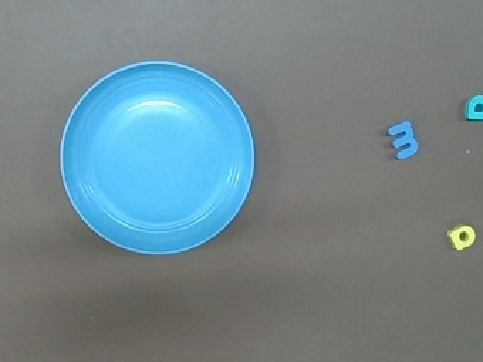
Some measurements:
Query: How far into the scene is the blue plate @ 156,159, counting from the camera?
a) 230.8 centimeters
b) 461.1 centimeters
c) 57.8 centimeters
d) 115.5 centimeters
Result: c) 57.8 centimeters
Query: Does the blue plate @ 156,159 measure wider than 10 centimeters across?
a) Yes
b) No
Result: a) Yes
